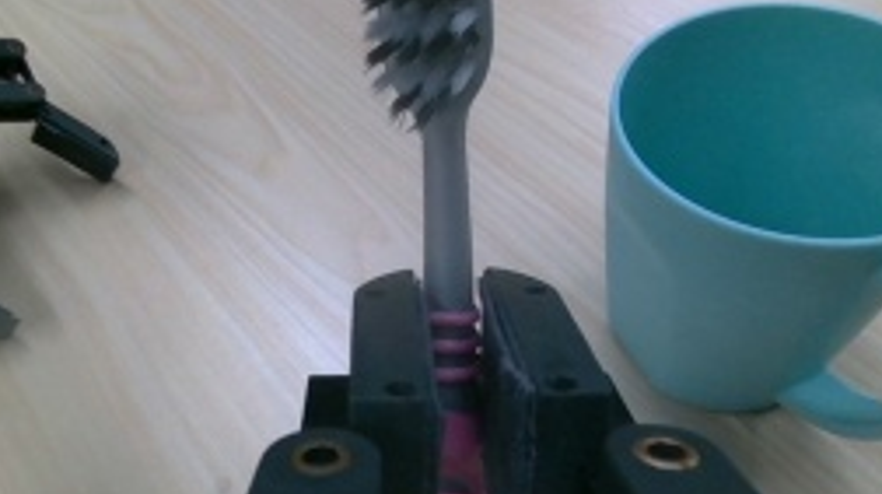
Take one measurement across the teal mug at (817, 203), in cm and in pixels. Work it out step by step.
Real size: about 11.8 cm
Endpoints: (817, 8), (817, 425)
Size in the image = 425 - 8 = 417 px
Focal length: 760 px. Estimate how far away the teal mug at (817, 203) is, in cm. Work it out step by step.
Distance from the camera = focal length * real size / size in the image = 760 * 11.8 / 417 = 21.5 cm
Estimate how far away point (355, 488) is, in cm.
6.4
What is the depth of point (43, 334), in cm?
31.6
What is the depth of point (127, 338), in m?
0.31
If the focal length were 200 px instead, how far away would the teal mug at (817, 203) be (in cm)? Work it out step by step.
Distance from the camera = focal length * real size / size in the image = 200 * 11.8 / 417 = 5.7 cm
